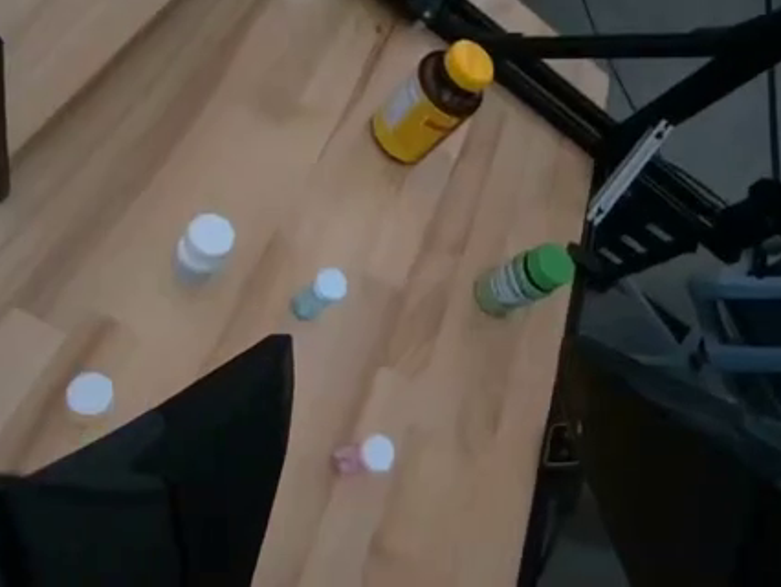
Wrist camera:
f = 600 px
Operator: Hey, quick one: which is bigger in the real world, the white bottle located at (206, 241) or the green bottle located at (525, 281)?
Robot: the green bottle
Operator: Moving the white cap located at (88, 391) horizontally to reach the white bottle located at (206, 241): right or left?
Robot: right
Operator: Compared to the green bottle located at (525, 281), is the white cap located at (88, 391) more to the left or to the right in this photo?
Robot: left
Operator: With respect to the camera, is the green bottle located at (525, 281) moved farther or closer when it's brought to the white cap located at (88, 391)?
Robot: closer
